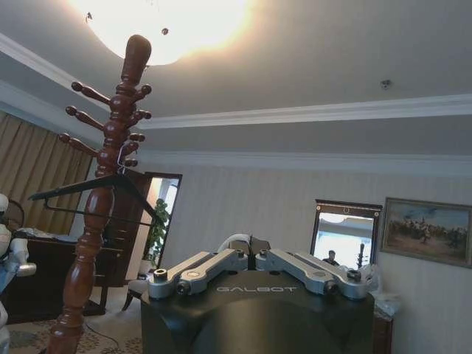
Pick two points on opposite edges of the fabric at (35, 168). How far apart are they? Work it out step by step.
Physical size: about 123.1 cm
Edge pixels: (23, 209), (48, 130)
Apparent size = sqrt((48 - 23)^2 + (209 - 130)^2) = 83 px
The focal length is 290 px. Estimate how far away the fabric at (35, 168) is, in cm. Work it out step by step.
Depth = focal length * physical size / apparent size = 290 * 123.1 / 83 = 430.1 cm
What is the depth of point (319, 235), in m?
3.414
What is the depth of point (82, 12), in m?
2.169
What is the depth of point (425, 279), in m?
2.826
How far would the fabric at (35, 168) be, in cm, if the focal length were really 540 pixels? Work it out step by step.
Depth = focal length * physical size / apparent size = 540 * 123.1 / 83 = 800.9 cm
